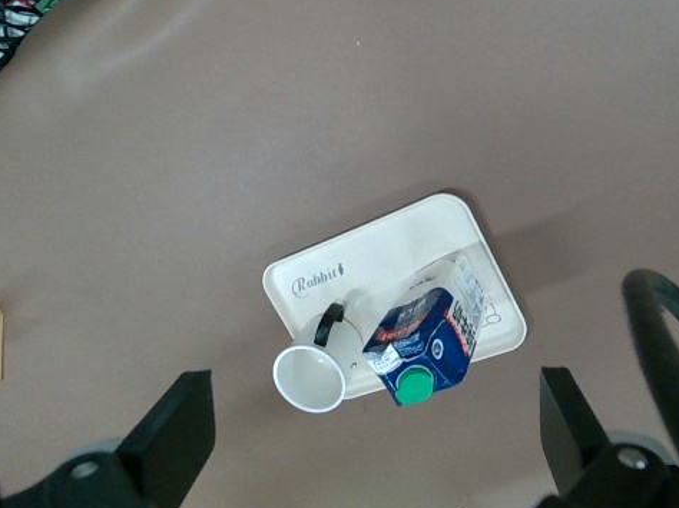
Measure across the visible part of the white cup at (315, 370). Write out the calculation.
True size ≈ 11.7 cm
Opposite edges: (287, 399), (356, 331)
Size in the image = √((356 − 287)² + (399 − 331)²) = 97 px
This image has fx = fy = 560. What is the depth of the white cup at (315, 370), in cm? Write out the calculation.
Depth = focal length × true size ÷ size in the image = 560 × 11.7 ÷ 97 = 67.5 cm
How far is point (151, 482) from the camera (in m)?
0.114
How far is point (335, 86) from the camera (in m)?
0.648
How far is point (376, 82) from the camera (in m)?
0.635
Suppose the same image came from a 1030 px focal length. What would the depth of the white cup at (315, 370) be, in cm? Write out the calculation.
Depth = focal length × true size ÷ size in the image = 1030 × 11.7 ÷ 97 = 124.2 cm
